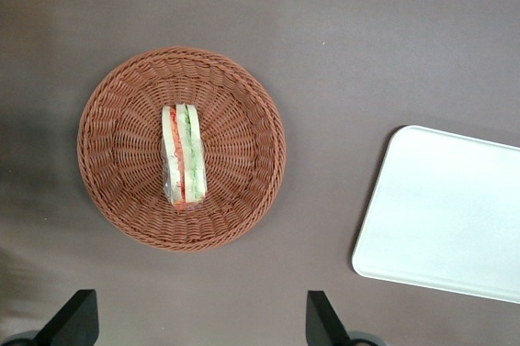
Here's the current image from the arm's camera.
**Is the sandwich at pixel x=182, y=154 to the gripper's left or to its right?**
Left.

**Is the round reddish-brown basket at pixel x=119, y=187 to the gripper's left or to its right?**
Left.

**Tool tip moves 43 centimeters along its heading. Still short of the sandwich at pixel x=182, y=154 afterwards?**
Nope

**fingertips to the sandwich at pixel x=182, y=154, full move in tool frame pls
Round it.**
Move 5 centimeters to the left, 4 centimeters up and 31 centimeters forward.

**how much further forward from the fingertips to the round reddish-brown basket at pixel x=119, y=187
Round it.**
39 centimeters from the fingertips.

